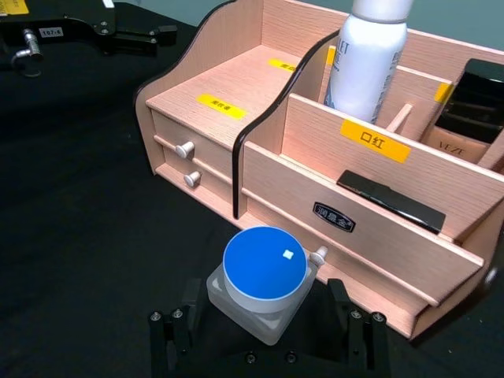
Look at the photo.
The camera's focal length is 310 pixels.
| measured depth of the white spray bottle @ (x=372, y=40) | 195 millimetres |
